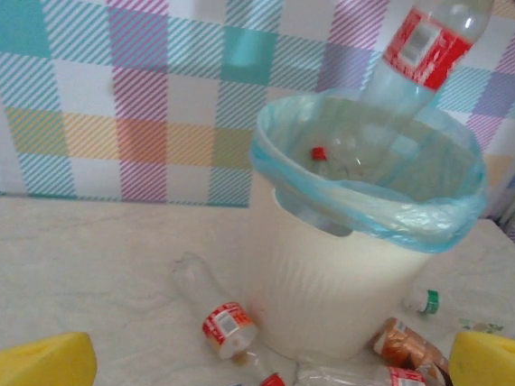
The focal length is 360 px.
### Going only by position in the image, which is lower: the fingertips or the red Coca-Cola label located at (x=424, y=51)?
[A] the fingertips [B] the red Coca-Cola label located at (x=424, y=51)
A

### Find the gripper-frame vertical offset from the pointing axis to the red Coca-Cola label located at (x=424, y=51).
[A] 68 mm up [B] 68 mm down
A

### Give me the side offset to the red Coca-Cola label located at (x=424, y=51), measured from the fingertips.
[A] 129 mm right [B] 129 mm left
A

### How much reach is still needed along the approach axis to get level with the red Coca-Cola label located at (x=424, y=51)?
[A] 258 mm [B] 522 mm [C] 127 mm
A

